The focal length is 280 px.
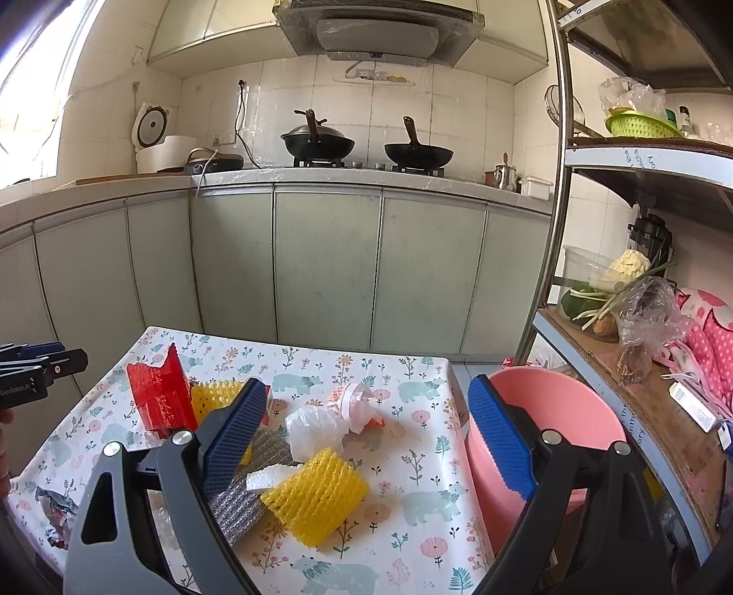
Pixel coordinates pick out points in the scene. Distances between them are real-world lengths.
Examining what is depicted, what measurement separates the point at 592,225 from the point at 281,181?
117.1cm

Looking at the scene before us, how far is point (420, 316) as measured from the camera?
113.2cm

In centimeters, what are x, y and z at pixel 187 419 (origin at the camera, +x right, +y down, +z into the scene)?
(-15.1, 9.8, 18.6)

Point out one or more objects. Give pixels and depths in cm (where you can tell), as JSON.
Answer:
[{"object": "pink bucket", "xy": [569, 400], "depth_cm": 32.1}, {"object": "grey foam sheet", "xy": [250, 494], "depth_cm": 18.1}, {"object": "red snack wrapper", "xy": [158, 396], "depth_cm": 18.3}, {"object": "metal shelf rack", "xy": [663, 427]}]

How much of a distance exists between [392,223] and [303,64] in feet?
3.873

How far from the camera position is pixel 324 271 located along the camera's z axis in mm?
1057

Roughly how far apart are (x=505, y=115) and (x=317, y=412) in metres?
1.802

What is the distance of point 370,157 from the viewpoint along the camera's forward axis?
1.396 m

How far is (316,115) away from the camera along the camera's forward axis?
1.295 meters

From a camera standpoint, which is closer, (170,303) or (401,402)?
(401,402)

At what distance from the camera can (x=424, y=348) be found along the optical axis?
119.5 cm

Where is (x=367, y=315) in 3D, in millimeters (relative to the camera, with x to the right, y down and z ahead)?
(-2, 53, 1130)

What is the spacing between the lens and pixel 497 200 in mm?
935

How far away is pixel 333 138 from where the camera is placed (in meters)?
1.025

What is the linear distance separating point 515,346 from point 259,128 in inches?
70.35

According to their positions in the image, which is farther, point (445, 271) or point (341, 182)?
point (445, 271)

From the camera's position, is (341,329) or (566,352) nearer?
(566,352)

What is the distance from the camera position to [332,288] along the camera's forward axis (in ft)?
3.555
